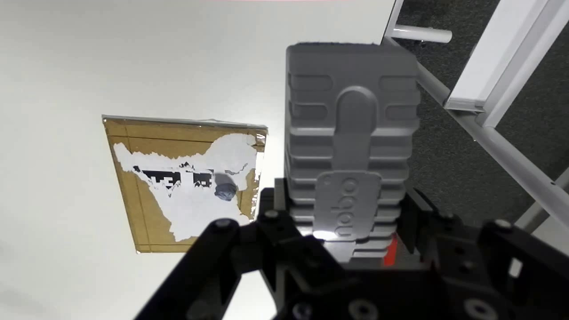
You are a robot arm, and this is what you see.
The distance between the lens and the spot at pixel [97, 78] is 0.356 m.
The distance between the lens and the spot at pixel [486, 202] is 1.692 m.
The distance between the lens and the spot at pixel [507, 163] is 0.574 m.
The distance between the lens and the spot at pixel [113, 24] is 0.323 m.
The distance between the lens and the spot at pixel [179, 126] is 0.400 m.
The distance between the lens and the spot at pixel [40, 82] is 0.353 m.
